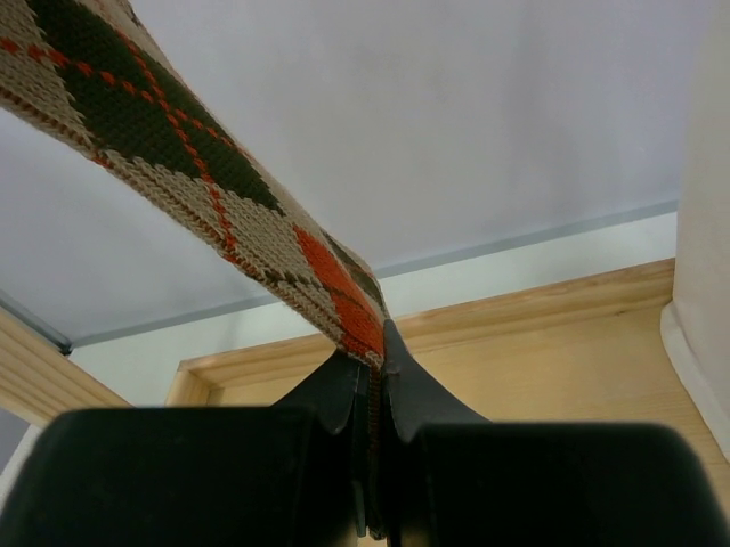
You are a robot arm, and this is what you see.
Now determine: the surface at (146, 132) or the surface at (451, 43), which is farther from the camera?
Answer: the surface at (451, 43)
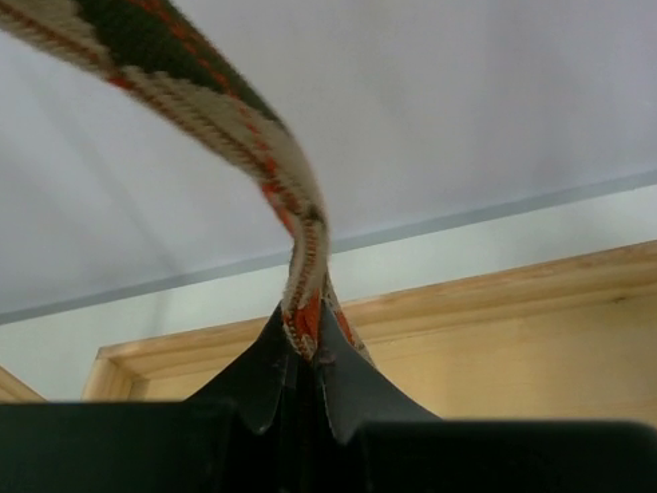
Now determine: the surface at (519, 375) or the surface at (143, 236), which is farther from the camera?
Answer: the surface at (143, 236)
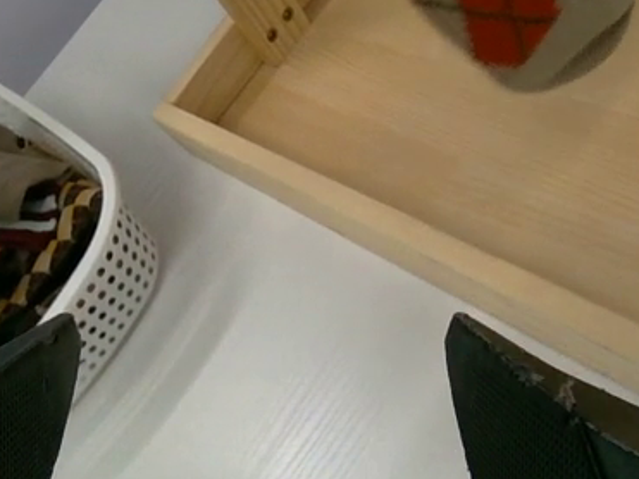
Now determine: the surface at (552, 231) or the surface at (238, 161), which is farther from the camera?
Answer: the surface at (238, 161)
